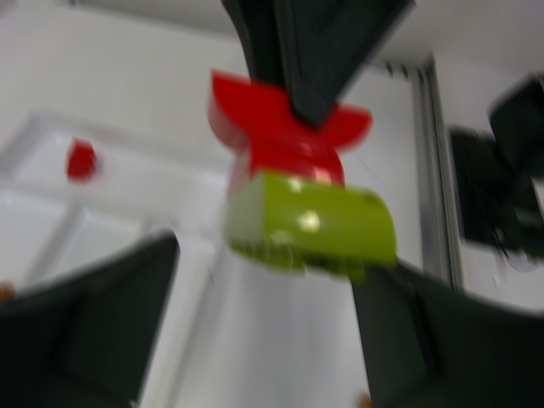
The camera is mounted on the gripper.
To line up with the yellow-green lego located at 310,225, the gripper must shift right.
